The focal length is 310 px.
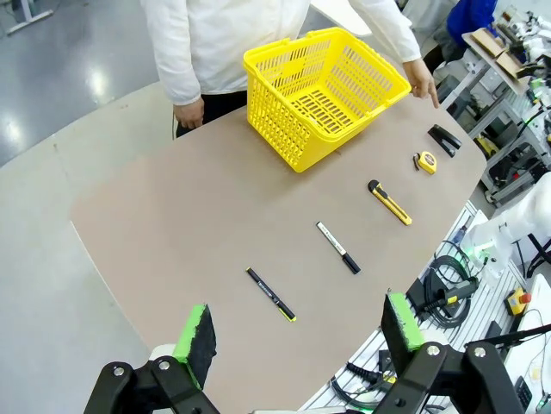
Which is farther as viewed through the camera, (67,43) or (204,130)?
(67,43)

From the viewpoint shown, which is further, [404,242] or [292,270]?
[404,242]

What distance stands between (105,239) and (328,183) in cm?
50.4

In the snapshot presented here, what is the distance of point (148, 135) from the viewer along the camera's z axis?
1.654 metres

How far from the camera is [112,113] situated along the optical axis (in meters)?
1.643

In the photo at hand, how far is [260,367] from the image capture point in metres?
0.527

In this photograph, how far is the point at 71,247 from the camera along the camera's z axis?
1303 mm

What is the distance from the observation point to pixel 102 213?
55.3cm

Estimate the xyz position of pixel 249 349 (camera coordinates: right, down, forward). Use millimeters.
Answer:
(-58, 233, 535)

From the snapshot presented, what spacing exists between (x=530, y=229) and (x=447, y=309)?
37.8cm

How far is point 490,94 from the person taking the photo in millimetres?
2747

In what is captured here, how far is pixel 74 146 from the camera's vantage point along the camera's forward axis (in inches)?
58.95

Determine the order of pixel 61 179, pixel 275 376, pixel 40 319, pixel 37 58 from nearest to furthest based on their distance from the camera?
pixel 275 376, pixel 40 319, pixel 61 179, pixel 37 58

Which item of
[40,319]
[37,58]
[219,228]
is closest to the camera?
[219,228]

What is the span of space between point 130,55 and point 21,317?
1859 mm

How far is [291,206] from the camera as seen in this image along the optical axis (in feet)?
2.205

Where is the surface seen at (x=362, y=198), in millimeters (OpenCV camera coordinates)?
(199, -57, 734)

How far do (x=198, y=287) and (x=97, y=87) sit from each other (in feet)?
6.103

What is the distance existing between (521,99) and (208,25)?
2448 millimetres

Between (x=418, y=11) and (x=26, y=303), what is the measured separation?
4.397 metres

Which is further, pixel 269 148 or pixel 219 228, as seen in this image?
pixel 269 148

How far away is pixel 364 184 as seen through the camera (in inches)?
29.66

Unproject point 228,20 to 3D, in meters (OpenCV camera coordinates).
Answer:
(-0.117, -0.455, 0.593)
